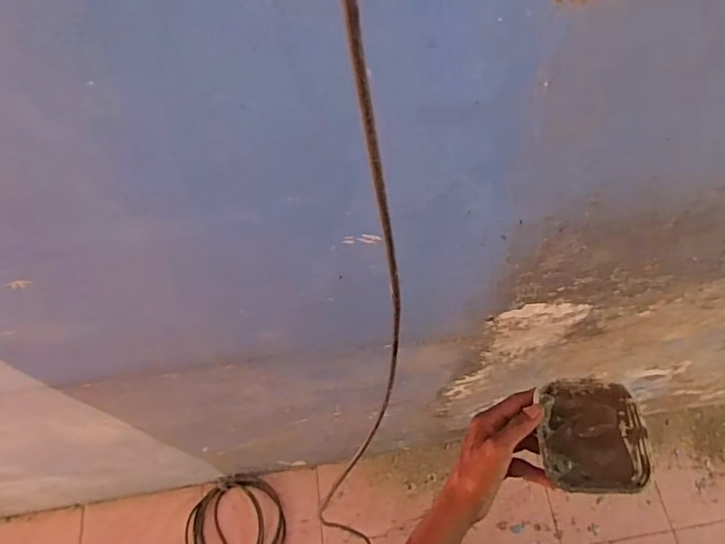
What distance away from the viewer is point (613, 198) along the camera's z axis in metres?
0.492

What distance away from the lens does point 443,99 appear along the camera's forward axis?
36.4cm

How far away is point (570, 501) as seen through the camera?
4.408 feet

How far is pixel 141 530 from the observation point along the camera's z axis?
130.7cm

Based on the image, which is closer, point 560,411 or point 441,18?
point 441,18

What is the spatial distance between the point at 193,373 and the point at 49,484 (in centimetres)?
73.0

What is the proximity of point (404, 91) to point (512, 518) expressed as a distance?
127.7 centimetres

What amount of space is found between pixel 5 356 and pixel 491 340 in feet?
1.977

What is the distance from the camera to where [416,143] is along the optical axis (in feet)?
1.292

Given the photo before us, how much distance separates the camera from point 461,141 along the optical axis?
1.319ft

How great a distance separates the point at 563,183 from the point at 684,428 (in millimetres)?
1290

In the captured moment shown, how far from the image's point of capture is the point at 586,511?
1.332 m

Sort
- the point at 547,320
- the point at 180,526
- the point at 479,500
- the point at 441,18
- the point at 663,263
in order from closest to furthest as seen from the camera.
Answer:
the point at 441,18 → the point at 479,500 → the point at 663,263 → the point at 547,320 → the point at 180,526

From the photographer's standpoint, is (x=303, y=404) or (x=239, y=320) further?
(x=303, y=404)

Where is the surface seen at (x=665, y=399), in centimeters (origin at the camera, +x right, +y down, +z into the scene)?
(75.5, 31.7, 127.3)

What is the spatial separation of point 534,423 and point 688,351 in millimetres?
627

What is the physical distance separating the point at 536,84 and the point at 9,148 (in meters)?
0.363

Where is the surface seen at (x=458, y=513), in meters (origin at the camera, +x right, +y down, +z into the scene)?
(0.093, 0.231, 0.505)

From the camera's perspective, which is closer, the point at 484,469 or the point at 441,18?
the point at 441,18

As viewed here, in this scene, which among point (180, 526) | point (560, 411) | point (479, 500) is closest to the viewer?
point (479, 500)

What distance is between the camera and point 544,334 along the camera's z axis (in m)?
0.805

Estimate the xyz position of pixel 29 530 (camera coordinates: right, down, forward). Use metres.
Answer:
(-0.763, 0.594, 1.294)

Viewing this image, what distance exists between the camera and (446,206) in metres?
0.470
